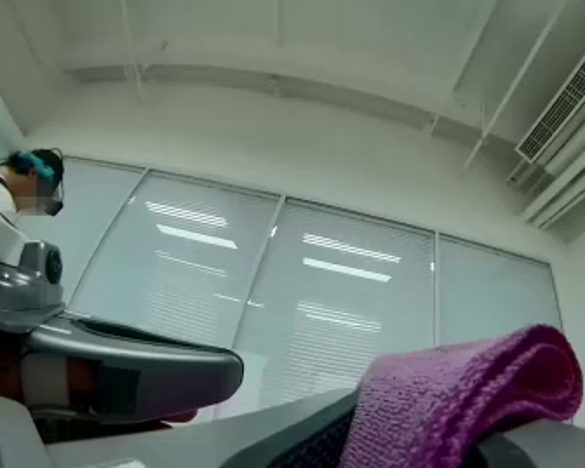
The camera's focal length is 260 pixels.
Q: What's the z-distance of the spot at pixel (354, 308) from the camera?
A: Looks like 139 centimeters.
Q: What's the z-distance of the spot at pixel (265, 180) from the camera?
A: Looks like 187 centimeters.
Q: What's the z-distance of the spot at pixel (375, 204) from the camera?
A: Looks like 173 centimeters.
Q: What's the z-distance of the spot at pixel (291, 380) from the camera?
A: Looks like 122 centimeters.
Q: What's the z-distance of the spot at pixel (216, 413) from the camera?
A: Looks like 117 centimeters.
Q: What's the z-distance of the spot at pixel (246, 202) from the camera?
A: Looks like 179 centimeters.
